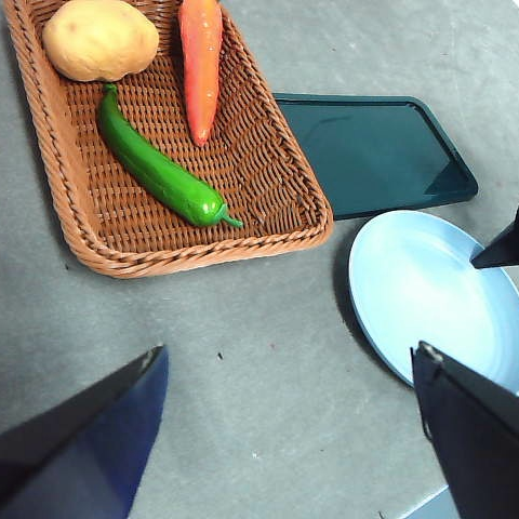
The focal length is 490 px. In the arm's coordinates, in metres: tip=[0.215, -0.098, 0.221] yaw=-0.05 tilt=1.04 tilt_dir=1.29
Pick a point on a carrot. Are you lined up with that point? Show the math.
Carrot: at (199, 16)
Where the gripper would land, going straight down: (161, 507)
Gap right in the picture: about -0.040 m (as if seen from straight overhead; perspective puts the point's pixel right of the landing spot)
Gap up in the picture: about 0.383 m
Picture right, in the arm's axes = (cos(yaw), sin(yaw)) = (cos(-0.05), sin(-0.05)) = (0.999, -0.050)
Picture up, in the arm's axes = (-sin(yaw), cos(yaw)) = (0.050, 0.999)
Move = gap right * picture right + gap up * picture up = -0.040 * (0.999, -0.050) + 0.383 * (0.050, 0.999) = (-0.021, 0.385) m
Goal = tip + move = (0.215, -0.098) + (-0.021, 0.385) = (0.194, 0.287) m
Length of the move = sqrt((-0.021)^2 + 0.385^2) = 0.386 m
Lined up (within 0.02 m)? 0.386 >= 0.02, so no
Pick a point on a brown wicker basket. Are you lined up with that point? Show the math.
Brown wicker basket: at (119, 231)
Where the gripper would land, going straight down: (161, 507)
Gap right in the picture: about -0.062 m
Gap up in the picture: about 0.178 m
Picture right, in the arm's axes = (cos(yaw), sin(yaw)) = (cos(-0.05), sin(-0.05)) = (0.999, -0.050)
Picture up, in the arm's axes = (-sin(yaw), cos(yaw)) = (0.050, 0.999)
Move = gap right * picture right + gap up * picture up = -0.062 * (0.999, -0.050) + 0.178 * (0.050, 0.999) = (-0.053, 0.181) m
Goal = tip + move = (0.215, -0.098) + (-0.053, 0.181) = (0.162, 0.083) m
Length of the move = sqrt((-0.053)^2 + 0.181^2) = 0.189 m
Lined up (within 0.02 m)? 0.189 >= 0.02, so no
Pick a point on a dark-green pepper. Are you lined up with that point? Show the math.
Dark-green pepper: at (184, 194)
Where the gripper would land, going straight down: (161, 507)
Gap right in the picture: about -0.024 m (as if seen from straight overhead; perspective puts the point's pixel right of the landing spot)
Gap up in the picture: about 0.200 m
Picture right, in the arm's axes = (cos(yaw), sin(yaw)) = (cos(-0.05), sin(-0.05)) = (0.999, -0.050)
Picture up, in the arm's axes = (-sin(yaw), cos(yaw)) = (0.050, 0.999)
Move = gap right * picture right + gap up * picture up = -0.024 * (0.999, -0.050) + 0.200 * (0.050, 0.999) = (-0.014, 0.201) m
Goal = tip + move = (0.215, -0.098) + (-0.014, 0.201) = (0.201, 0.103) m
Length of the move = sqrt((-0.014)^2 + 0.201^2) = 0.201 m
Lined up (within 0.02 m)? 0.201 >= 0.02, so no
